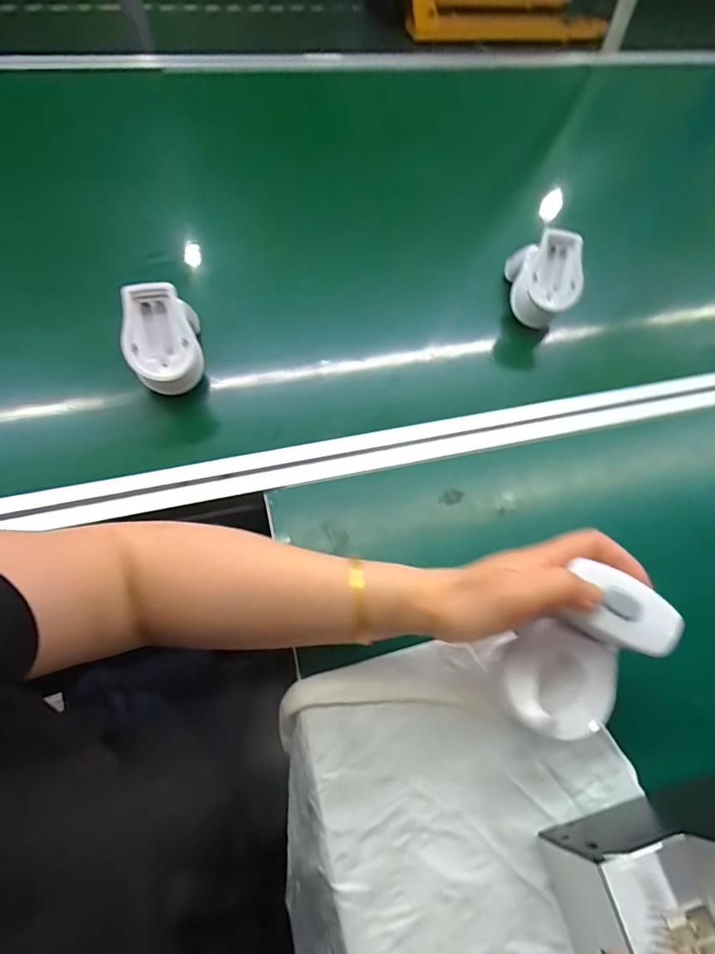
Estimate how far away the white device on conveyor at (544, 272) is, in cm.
55.0
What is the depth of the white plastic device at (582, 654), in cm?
29.3
